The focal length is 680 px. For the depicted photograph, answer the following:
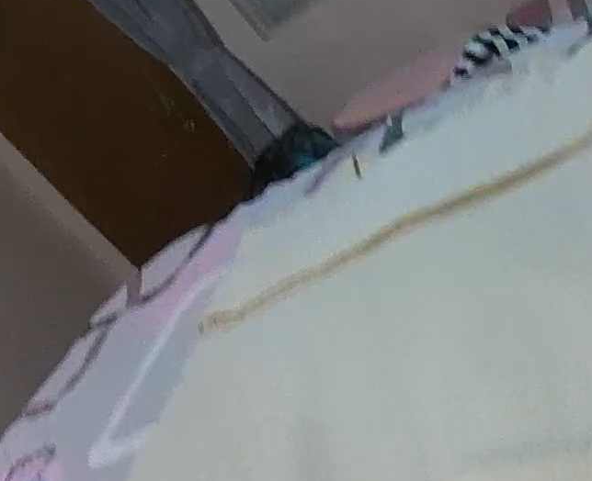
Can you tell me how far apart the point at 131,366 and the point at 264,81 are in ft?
5.936

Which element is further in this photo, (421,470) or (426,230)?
(426,230)

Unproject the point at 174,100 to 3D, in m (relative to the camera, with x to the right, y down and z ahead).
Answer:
(-0.451, -0.519, 2.443)

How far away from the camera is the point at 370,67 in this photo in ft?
7.259

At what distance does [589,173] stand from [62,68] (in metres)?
2.486

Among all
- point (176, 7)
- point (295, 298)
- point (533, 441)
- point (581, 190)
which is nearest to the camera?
point (533, 441)

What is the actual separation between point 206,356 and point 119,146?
2234 mm

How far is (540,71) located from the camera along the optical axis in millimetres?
521

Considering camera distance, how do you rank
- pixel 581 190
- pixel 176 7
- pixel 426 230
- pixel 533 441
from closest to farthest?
pixel 533 441 → pixel 581 190 → pixel 426 230 → pixel 176 7

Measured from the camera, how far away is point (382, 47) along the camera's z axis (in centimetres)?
216.1

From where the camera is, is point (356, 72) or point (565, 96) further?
point (356, 72)

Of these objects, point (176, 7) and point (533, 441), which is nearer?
point (533, 441)

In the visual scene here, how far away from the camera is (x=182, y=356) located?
583mm

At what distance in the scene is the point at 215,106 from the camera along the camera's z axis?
7.496 feet

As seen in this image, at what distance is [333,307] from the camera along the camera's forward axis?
442 mm

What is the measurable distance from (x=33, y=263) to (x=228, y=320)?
239.6cm

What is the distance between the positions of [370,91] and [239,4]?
1.821 feet

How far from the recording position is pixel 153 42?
2203 mm

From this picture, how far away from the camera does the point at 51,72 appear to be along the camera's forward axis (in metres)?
2.522

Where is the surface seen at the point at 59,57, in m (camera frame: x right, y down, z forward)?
(-0.922, -0.731, 2.470)

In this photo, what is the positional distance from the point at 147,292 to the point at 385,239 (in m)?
0.480

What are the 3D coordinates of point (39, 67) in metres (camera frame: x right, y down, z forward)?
(-1.024, -0.713, 2.519)

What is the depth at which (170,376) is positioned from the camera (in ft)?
1.866
